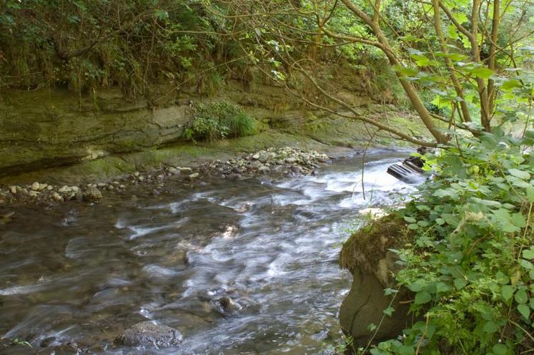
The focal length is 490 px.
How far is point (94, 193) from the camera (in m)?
7.770
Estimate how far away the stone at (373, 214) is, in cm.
367.4
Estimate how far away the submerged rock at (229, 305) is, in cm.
440.2
